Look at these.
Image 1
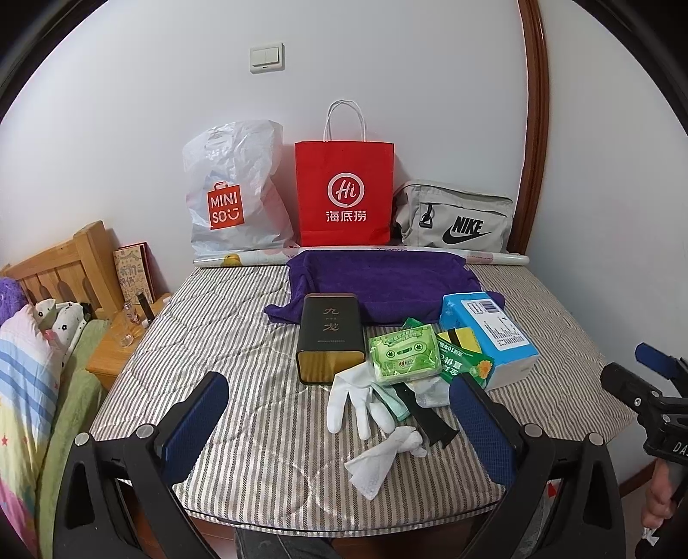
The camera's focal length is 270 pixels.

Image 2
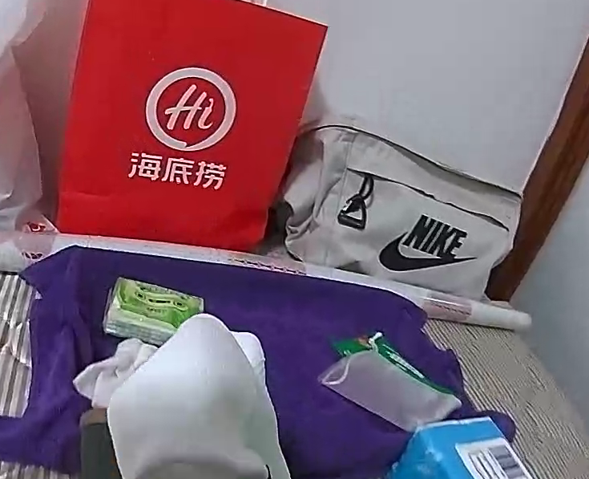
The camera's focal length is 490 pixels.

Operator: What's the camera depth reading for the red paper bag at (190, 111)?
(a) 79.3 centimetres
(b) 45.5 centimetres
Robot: (b) 45.5 centimetres
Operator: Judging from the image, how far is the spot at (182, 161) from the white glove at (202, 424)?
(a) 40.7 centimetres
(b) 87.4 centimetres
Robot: (a) 40.7 centimetres
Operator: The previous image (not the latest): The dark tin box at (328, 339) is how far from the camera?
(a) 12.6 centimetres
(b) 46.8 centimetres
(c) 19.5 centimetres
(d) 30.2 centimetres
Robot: (d) 30.2 centimetres
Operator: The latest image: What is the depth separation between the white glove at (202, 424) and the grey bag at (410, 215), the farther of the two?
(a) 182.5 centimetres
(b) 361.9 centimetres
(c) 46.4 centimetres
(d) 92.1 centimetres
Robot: (c) 46.4 centimetres
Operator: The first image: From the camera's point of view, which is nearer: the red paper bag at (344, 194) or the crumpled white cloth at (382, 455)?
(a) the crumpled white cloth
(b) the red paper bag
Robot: (a) the crumpled white cloth
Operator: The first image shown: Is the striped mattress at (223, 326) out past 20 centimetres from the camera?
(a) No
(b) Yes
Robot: (b) Yes
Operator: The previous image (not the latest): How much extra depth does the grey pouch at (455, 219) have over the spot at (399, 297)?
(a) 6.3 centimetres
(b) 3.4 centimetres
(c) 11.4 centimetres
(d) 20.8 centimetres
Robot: (c) 11.4 centimetres
